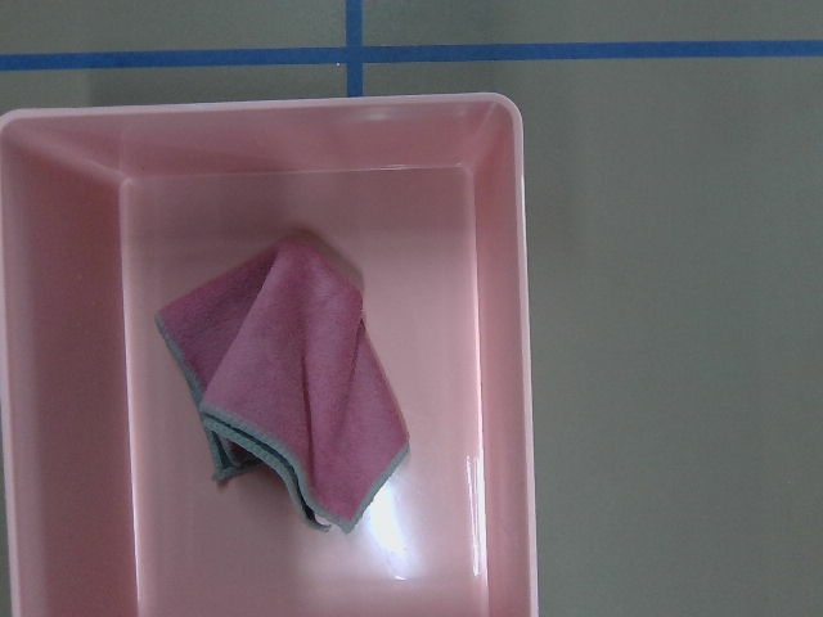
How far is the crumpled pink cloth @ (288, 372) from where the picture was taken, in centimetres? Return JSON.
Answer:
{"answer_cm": 32.7}
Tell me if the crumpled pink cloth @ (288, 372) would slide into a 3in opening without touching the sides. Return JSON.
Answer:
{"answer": false}
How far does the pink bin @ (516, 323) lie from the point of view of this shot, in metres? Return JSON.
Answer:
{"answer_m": 0.286}
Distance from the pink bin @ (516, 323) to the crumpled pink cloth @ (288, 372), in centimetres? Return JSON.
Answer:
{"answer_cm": 12.8}
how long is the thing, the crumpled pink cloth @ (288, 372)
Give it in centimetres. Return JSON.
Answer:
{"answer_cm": 17.4}
